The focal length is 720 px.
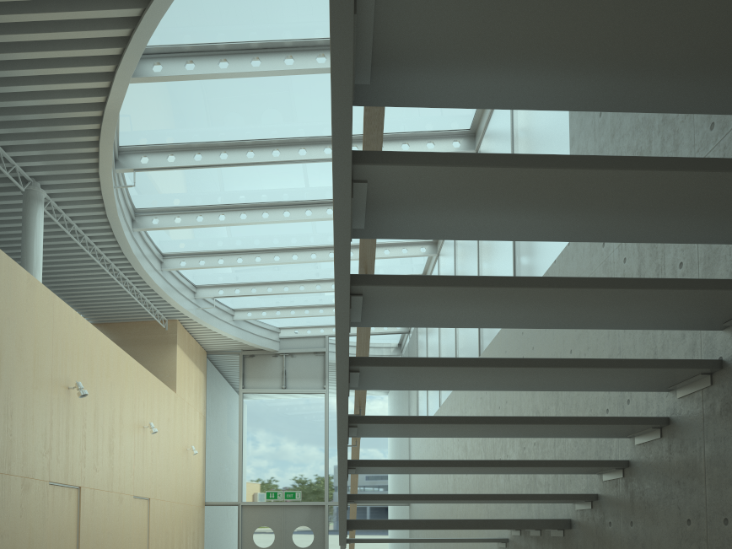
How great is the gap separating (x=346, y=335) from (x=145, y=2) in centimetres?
436

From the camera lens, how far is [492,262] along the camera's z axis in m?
7.85

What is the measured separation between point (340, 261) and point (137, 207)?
8.75 meters

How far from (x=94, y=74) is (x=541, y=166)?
5.69m

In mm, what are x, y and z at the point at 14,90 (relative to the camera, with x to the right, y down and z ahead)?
(-2996, -1489, 6861)

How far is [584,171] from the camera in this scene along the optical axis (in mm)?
2082

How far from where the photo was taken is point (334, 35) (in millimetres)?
1705

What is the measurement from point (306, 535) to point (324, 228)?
7.63m

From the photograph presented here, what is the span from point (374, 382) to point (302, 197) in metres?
7.56

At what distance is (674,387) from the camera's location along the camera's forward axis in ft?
10.6

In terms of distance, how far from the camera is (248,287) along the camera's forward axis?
546 inches

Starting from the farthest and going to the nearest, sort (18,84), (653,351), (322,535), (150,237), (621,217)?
(322,535) > (150,237) > (18,84) > (653,351) > (621,217)

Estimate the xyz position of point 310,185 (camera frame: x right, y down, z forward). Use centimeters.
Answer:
(-72, -111, 1016)

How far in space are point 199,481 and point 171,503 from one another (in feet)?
8.52

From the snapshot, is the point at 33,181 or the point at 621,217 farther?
the point at 33,181

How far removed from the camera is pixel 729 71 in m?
1.96

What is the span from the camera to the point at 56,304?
818cm

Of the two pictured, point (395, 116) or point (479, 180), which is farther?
point (395, 116)

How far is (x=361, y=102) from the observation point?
6.84ft

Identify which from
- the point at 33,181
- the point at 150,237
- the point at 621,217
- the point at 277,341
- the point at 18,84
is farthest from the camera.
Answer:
the point at 277,341

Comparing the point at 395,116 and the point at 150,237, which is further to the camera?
the point at 150,237

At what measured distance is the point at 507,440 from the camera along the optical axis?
6533mm

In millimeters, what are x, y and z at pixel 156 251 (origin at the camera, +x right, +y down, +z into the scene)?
(-3280, -315, 11839)
